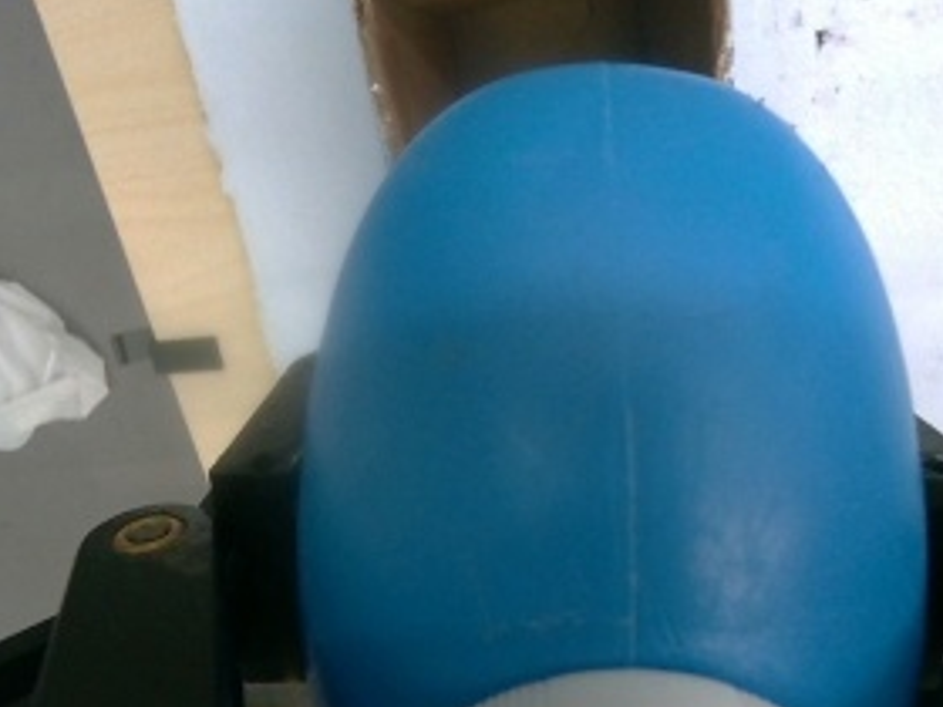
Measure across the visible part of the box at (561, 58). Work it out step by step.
Actual size ≈ 9.9 cm
Edges: (368, 58), (725, 58)
Size in the image = 725 - 368 = 357 px
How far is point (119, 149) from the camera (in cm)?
40.1
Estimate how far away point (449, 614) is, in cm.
6.4
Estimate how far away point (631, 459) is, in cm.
6.4
